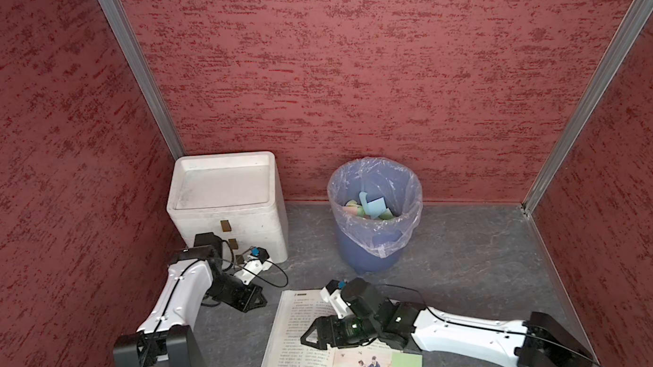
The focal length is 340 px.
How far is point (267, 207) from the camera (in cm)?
88.7
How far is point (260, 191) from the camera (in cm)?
92.7
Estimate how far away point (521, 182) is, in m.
1.202
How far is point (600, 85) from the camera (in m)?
0.909
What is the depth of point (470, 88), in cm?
93.6
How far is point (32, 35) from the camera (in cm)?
60.0
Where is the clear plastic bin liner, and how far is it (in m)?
(392, 184), 0.992 m
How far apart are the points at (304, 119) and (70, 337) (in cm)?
76.2
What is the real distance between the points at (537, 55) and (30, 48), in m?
1.077
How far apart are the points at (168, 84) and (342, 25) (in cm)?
50.1
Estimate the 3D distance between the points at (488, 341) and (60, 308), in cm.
77.9
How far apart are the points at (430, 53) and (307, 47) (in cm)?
31.0
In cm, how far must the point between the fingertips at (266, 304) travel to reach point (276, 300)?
14.0
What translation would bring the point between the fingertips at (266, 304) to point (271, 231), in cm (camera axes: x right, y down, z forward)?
-0.8, -18.2, 9.1
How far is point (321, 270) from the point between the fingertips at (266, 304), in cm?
24.9
